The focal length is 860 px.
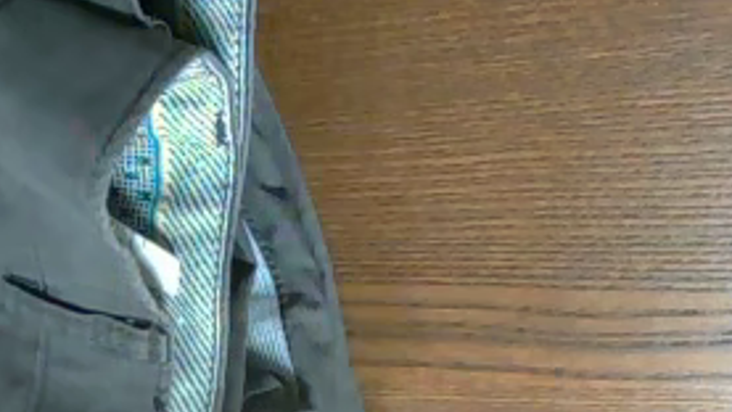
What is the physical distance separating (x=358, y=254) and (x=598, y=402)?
8.2 cm

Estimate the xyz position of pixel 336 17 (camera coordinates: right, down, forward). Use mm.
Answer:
(-8, -50, 226)

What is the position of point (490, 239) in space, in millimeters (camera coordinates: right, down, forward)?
(35, 9, 240)

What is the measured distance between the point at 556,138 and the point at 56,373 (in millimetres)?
146

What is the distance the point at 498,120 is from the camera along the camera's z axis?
0.23 meters

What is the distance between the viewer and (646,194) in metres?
0.23

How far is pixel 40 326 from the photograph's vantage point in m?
0.23

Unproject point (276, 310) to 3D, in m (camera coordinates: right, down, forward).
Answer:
(-0.025, 0.029, 0.241)

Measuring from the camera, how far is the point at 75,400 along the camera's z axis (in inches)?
9.04

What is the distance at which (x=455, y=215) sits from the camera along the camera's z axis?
0.24 m

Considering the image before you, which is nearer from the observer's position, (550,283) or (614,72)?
(614,72)

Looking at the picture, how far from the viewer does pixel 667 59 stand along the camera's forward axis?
21.0 centimetres

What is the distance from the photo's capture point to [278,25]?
9.10 inches

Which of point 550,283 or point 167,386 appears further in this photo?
point 550,283

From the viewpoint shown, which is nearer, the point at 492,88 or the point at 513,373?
the point at 492,88

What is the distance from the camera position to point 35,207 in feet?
0.65

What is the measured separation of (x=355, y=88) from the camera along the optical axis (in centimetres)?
23.3

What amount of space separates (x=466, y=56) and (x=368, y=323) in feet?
0.29

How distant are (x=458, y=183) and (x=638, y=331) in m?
0.07

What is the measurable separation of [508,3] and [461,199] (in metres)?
0.06
